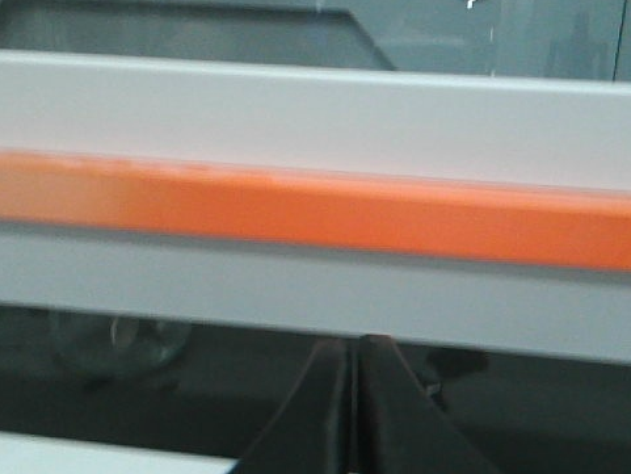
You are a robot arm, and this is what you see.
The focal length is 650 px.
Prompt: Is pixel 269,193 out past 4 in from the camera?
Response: Yes

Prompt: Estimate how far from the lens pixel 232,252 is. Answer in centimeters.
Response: 24.4 cm

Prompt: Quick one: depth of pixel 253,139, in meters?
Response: 0.249 m

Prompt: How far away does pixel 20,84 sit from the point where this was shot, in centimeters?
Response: 25.7 cm

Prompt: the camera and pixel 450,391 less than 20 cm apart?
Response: No

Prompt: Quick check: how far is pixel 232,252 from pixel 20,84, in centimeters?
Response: 10.6 cm

